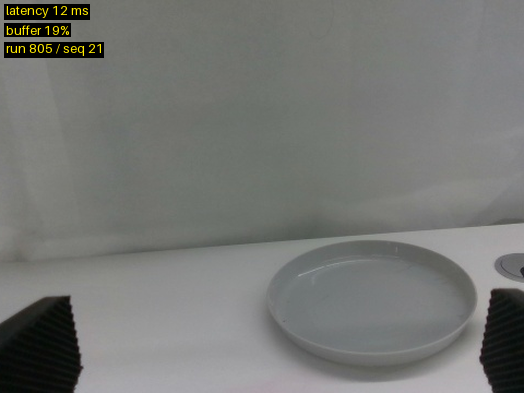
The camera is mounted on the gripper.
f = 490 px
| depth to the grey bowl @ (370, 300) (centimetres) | 46.3 |
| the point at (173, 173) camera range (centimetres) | 59.6 |
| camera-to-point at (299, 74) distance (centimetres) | 55.0 |
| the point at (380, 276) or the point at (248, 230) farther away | point at (248, 230) |
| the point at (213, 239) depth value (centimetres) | 63.0 |
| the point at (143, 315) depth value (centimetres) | 49.5 |
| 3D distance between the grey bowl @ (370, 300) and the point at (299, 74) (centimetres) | 25.6 |
